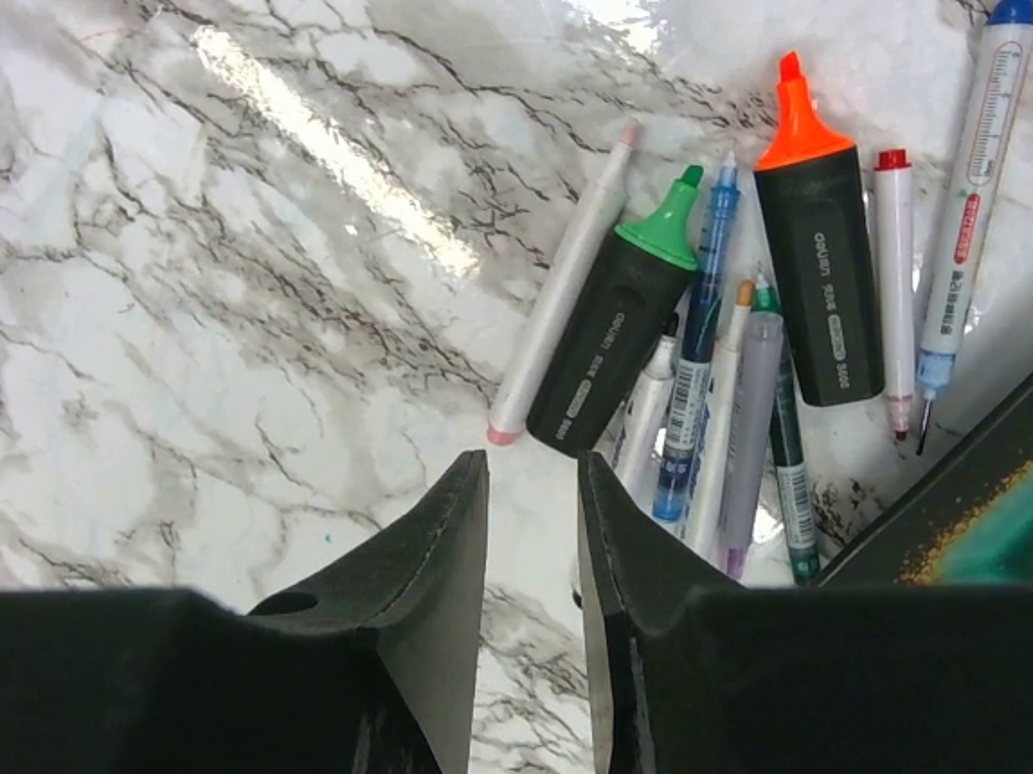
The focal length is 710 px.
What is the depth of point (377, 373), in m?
0.25
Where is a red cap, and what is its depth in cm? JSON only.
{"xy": [893, 159], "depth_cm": 19.0}
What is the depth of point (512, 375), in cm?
23.5
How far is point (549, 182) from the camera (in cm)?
21.8
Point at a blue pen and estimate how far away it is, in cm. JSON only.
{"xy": [670, 506], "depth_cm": 23.5}
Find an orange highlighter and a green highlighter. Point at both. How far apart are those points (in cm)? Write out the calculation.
Orange highlighter: pixel (810, 189), depth ≈ 19.0 cm
Green highlighter: pixel (641, 272), depth ≈ 20.6 cm
Difference across the image ≈ 4.8 cm
Depth difference = 20.6 - 19.0 = 1.6 cm
Straight-line distance = √(difference across the image² + depth difference²) = √(4.8² + 1.6²) = 5.1 cm
